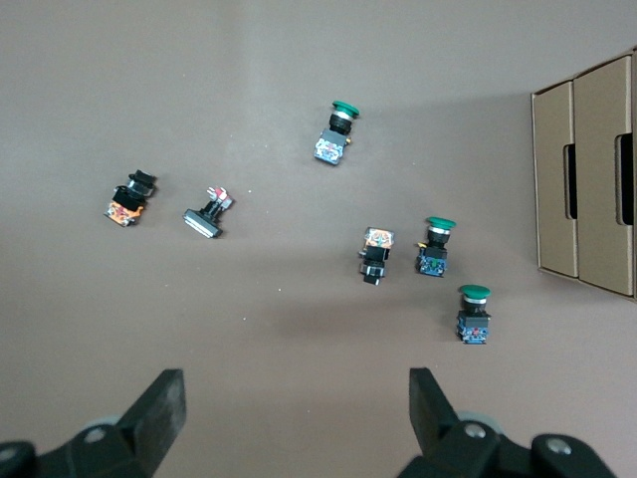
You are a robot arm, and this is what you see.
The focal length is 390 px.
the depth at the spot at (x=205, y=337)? 22.2 in
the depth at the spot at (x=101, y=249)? 21.6 in
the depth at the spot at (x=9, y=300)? 22.0 in
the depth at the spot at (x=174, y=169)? 21.1 in
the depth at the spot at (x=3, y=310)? 22.1 in
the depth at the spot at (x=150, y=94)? 20.6 in
